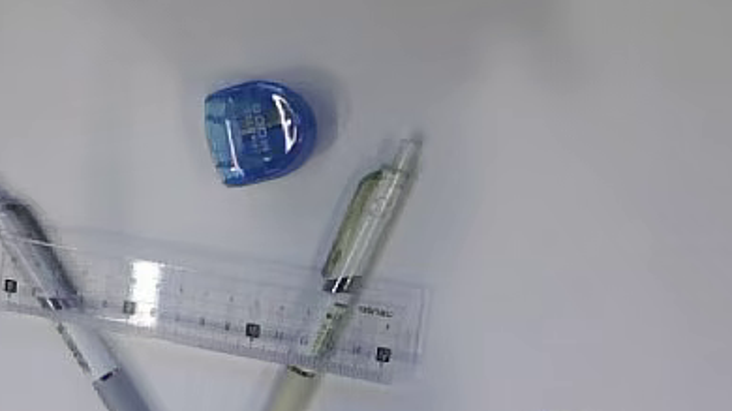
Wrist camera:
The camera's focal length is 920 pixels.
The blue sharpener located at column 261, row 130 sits 33.8cm from the camera.
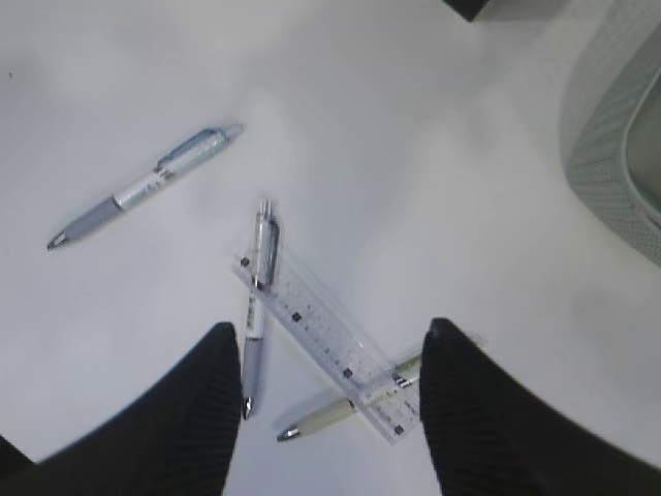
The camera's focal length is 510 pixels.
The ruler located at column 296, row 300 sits 34.3cm from the camera.
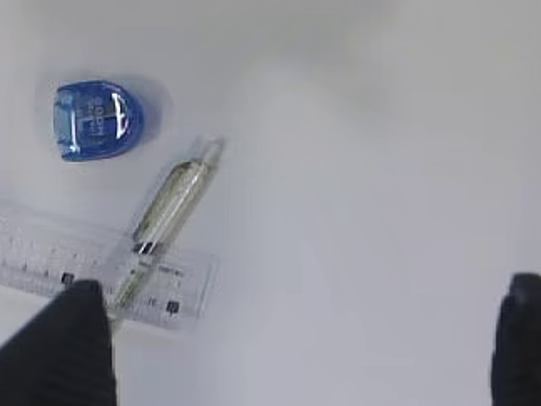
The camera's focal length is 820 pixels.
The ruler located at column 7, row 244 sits 38.9cm from the camera.
